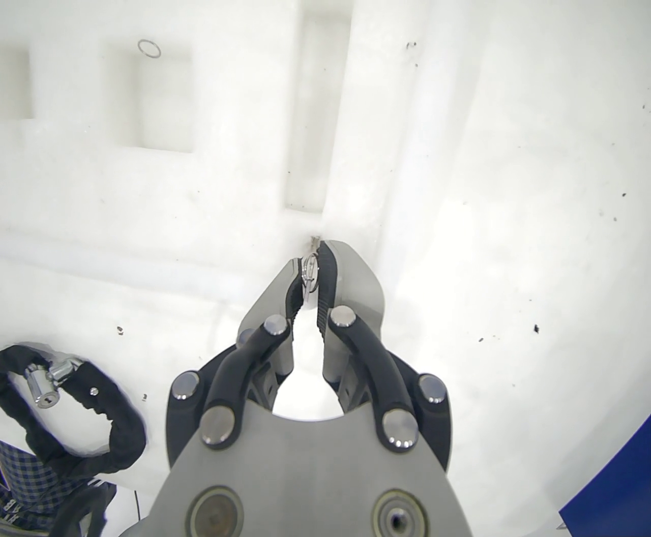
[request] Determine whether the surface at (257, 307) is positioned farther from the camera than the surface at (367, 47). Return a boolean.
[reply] False
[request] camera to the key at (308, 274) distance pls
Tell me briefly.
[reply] Approximately 12.0 cm.
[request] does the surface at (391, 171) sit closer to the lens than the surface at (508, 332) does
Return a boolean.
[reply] True
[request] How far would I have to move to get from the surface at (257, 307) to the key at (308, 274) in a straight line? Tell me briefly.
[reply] Just about 3.2 cm.
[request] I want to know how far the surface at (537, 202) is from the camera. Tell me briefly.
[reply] Around 14.9 cm.
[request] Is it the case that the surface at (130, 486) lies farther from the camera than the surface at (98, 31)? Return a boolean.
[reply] True
